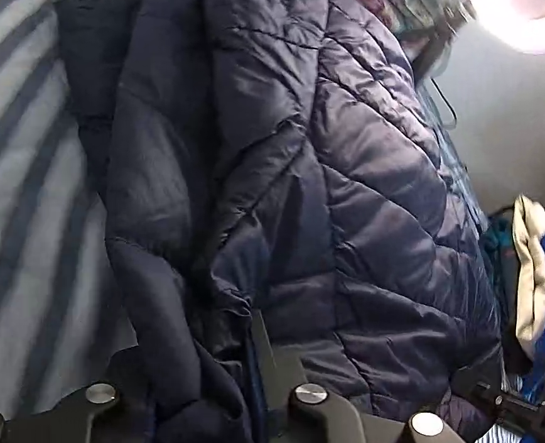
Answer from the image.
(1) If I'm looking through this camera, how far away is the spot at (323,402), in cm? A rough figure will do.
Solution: ~7 centimeters.
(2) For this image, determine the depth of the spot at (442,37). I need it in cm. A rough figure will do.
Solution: ~43 centimeters.
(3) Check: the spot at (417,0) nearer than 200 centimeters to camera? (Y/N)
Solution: Y.
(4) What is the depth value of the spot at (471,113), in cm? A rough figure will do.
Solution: ~172 centimeters.
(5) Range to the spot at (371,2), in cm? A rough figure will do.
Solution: ~90 centimeters.
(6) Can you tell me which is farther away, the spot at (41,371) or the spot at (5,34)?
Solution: The spot at (5,34).
